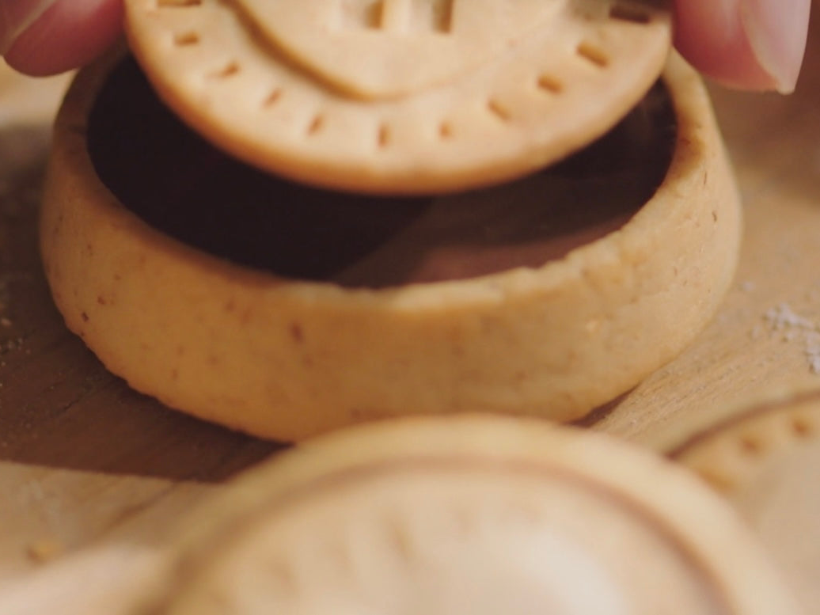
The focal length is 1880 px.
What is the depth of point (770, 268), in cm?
15.6
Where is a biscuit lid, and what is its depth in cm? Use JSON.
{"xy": [397, 3], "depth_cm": 13.7}
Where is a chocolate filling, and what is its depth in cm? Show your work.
Pixel: (369, 223)
Endpoints: (98, 173), (635, 210)
Span in pixels = √((635 - 98)² + (210 - 173)²) = 538 px
Actual span ≈ 4.0 cm
Distance = focal length × actual span / span in pixels = 1880 × 4.0 / 538 = 14.0 cm
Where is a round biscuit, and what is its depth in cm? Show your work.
Pixel: (377, 328)
Endpoints: (51, 289), (719, 300)
Span in pixels = √((719 - 51)² + (300 - 289)²) = 668 px
Actual span ≈ 4.9 cm
Distance = focal length × actual span / span in pixels = 1880 × 4.9 / 668 = 13.8 cm
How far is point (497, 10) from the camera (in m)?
0.135
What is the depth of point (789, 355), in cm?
14.7
